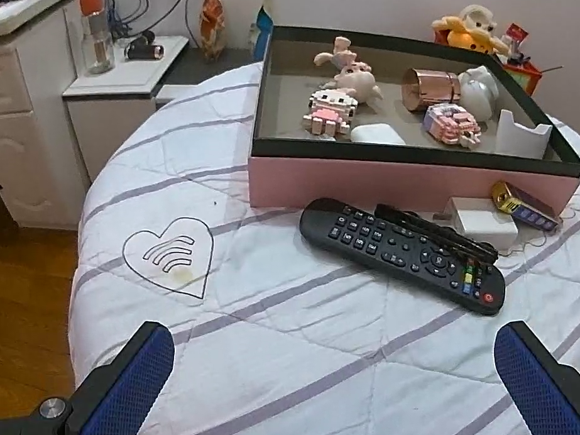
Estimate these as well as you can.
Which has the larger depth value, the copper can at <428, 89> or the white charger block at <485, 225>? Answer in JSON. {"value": "copper can"}
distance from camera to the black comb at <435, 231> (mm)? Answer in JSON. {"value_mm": 271}
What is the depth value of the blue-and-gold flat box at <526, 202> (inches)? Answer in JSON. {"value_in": 11.2}
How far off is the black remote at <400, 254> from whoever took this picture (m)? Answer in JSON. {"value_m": 0.257}
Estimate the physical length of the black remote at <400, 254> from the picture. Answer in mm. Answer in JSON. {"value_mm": 153}
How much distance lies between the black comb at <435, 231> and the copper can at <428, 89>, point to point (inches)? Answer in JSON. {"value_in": 7.3}
